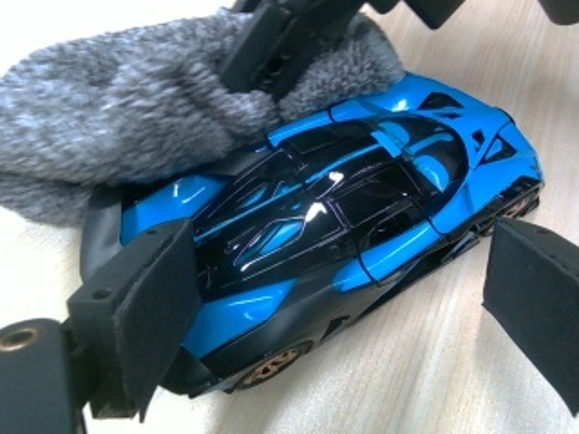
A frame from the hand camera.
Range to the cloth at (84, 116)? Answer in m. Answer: 0.116 m.
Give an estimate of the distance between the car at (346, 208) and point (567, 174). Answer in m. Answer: 0.105 m.
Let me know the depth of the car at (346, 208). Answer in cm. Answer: 10.9 cm.
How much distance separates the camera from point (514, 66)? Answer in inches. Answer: 7.4 in.
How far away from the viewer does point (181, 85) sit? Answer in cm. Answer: 11.9 cm.
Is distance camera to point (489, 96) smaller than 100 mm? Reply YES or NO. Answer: NO.
